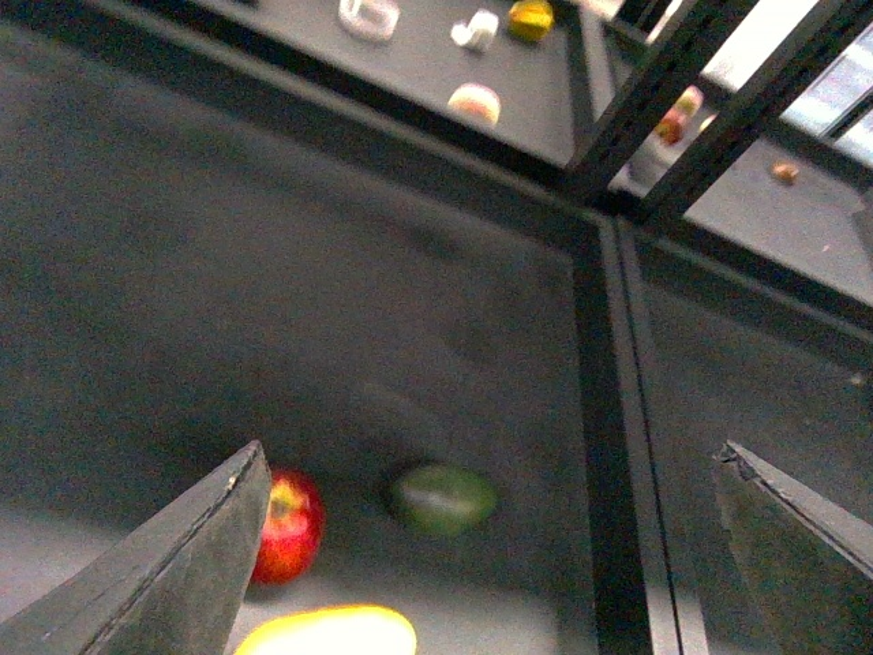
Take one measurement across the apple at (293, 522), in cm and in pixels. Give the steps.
Real size ≈ 7.3 cm
Edge pixels: (281, 584), (303, 473)
Apparent size = sqrt((303 - 281)^2 + (584 - 473)^2) = 113 px
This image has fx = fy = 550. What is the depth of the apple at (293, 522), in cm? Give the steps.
Depth = focal length * real size / apparent size = 550 * 7.3 / 113 = 35.5 cm
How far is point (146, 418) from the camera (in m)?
0.43
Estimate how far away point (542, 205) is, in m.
0.69
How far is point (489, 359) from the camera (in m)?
0.59
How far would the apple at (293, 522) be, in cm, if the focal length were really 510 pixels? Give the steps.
Depth = focal length * real size / apparent size = 510 * 7.3 / 113 = 32.9 cm
